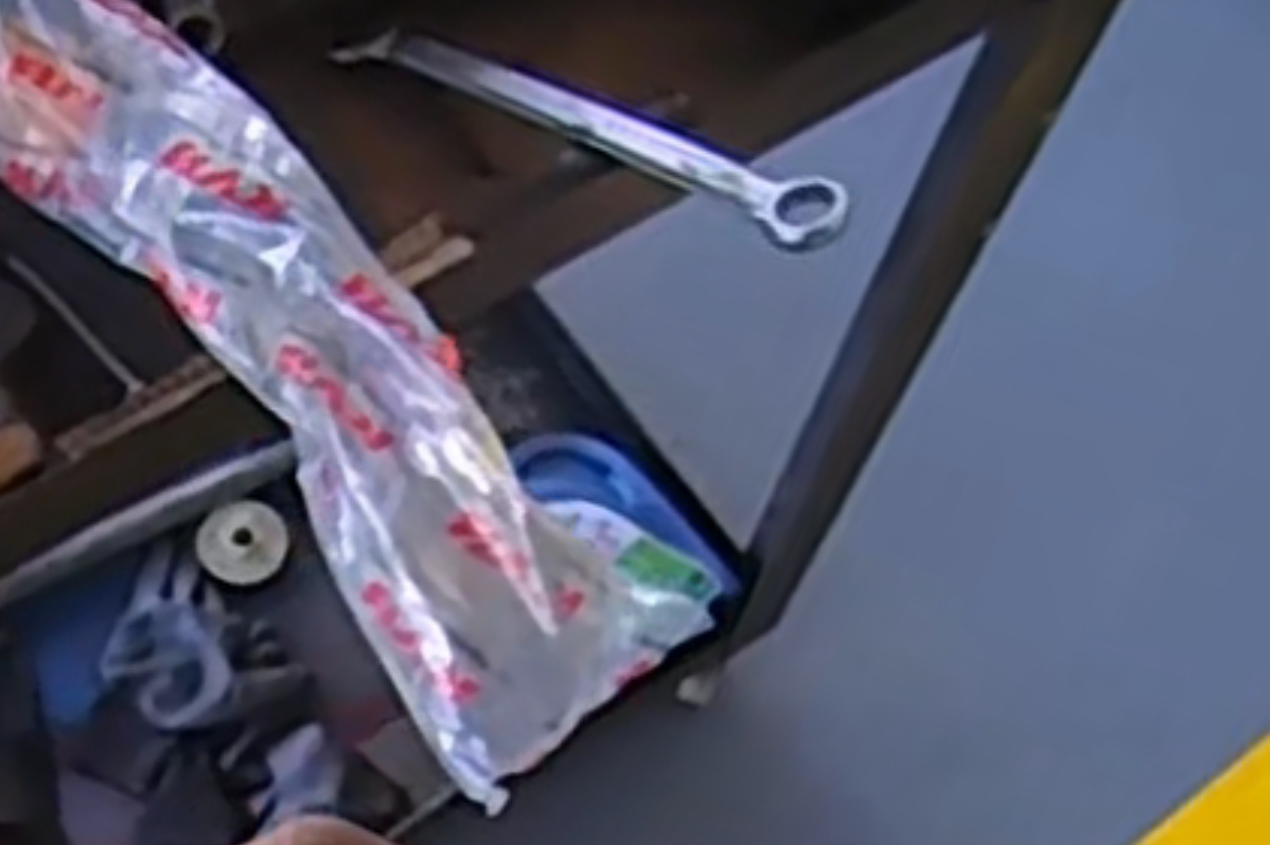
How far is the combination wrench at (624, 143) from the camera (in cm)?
70.5
